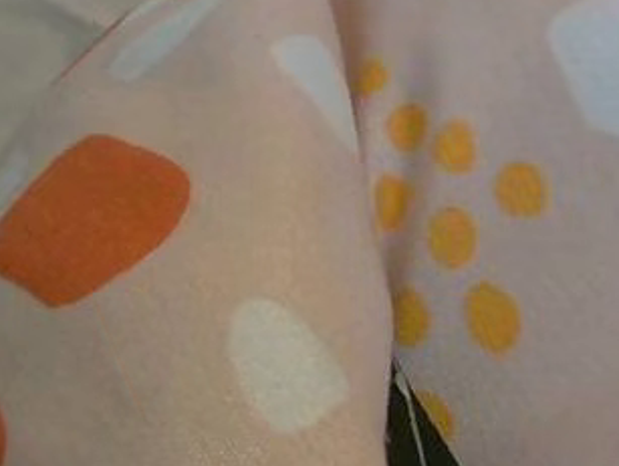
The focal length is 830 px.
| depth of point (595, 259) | 9.6 cm. |
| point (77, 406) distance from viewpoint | 7.2 cm. |
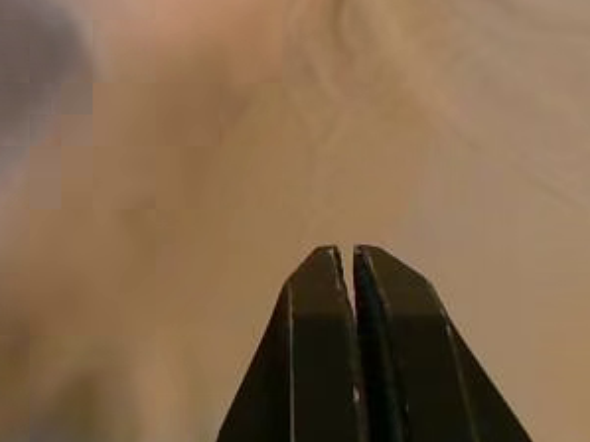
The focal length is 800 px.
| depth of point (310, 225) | 31.7 cm. |
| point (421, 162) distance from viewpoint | 33.4 cm. |
